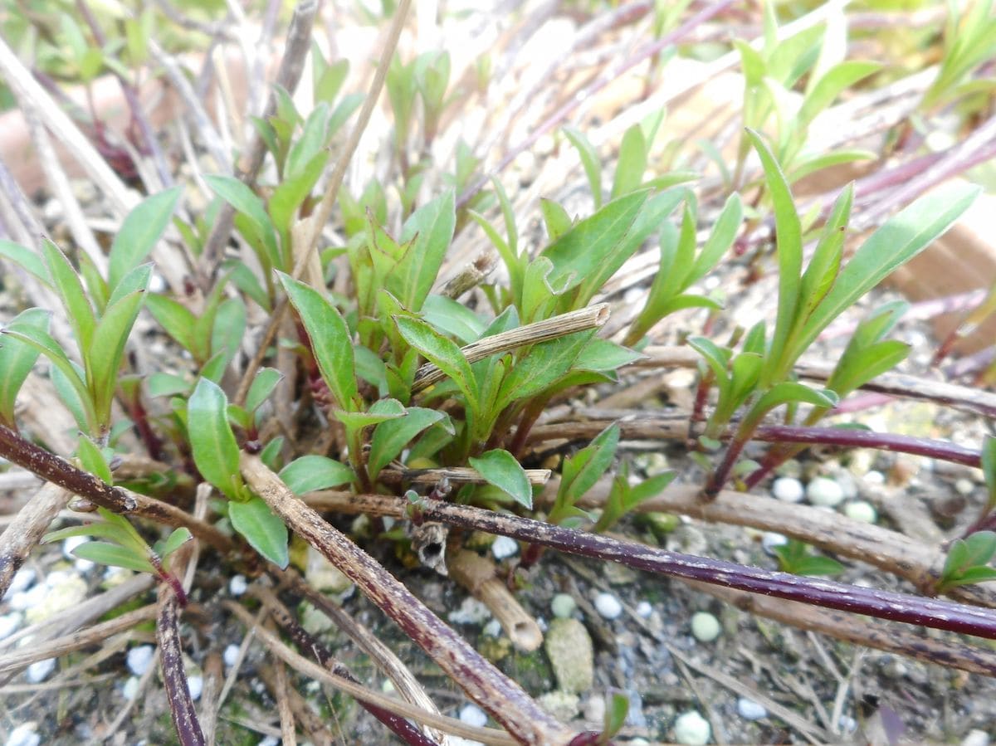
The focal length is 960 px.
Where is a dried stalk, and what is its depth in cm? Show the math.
Position in the image: (412, 615)
Edge pixels: (241, 459), (567, 740)
Apparent size = √((567 − 241)² + (740 − 459)²) = 430 px
True size ≈ 6.9 cm
Depth = focal length × true size ÷ apparent size = 960 × 6.9 ÷ 430 = 15.4 cm
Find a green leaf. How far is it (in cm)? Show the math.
Position in the image: (887, 253)
Edge pixels: (786, 351), (963, 183)
Apparent size = √((963 − 786)² + (351 − 183)²) = 244 px
True size ≈ 4.4 cm
Depth = focal length × true size ÷ apparent size = 960 × 4.4 ÷ 244 = 17.3 cm
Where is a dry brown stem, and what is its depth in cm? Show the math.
Position in the image: (495, 597)
Edge pixels: (455, 551), (538, 646)
Apparent size = √((538 − 455)² + (646 − 551)²) = 126 px
True size ≈ 2.6 cm
Depth = focal length × true size ÷ apparent size = 960 × 2.6 ÷ 126 = 19.8 cm
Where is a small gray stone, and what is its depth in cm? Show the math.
Position in the image: (569, 655)
Edge pixels: (561, 618), (579, 692)
Apparent size = √((579 − 561)² + (692 − 618)²) = 76 px
True size ≈ 1.6 cm
Depth = focal length × true size ÷ apparent size = 960 × 1.6 ÷ 76 = 20.2 cm
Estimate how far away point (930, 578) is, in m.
0.19
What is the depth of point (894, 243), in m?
0.17
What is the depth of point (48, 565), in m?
0.21
